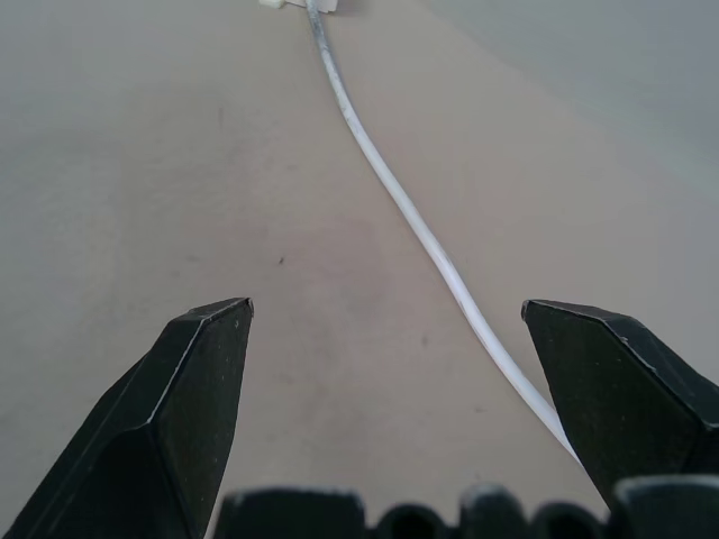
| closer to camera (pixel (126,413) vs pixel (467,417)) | Pixel (126,413). |
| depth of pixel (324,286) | 19.2 cm. |
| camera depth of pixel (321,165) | 22.8 cm. |
